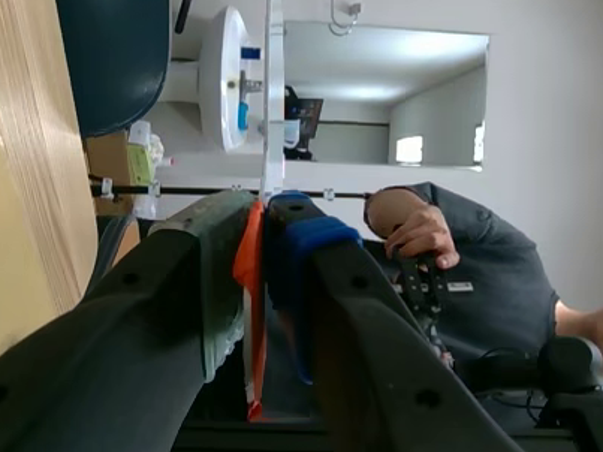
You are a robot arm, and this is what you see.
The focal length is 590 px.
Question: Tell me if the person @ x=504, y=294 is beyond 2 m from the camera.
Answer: No

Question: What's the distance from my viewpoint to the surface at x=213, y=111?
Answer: 2.26 m

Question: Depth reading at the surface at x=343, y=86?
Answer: 3.09 m

